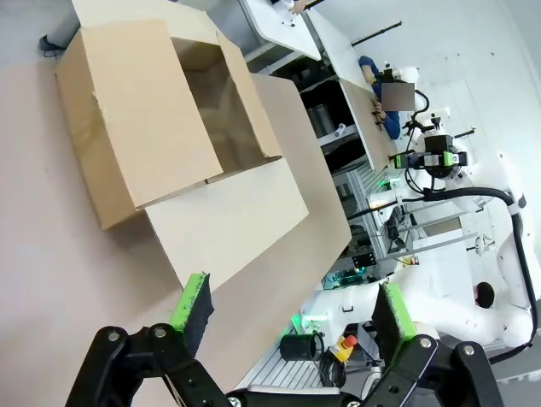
Seen from the camera, the box located at column 153, row 126 lies at a depth of 35 cm.
A string stretched from the box located at column 153, row 126 to the spot at column 493, row 83 would measure 320 cm.
In camera coordinates, the spot at column 117, row 63 has a depth of 32 cm.
The estimated depth of the spot at column 74, row 38 from the camera is 31 cm.
The camera sees the spot at column 71, row 339 at a depth of 29 cm.
Comparing how far the spot at column 283, row 204 and the spot at column 214, row 229 are from the camera, the nearer is the spot at column 214, row 229.
The spot at column 117, row 63 and the spot at column 214, row 229 sit about 25 cm from each other.
The spot at column 493, row 83 appears at a camera distance of 229 cm.
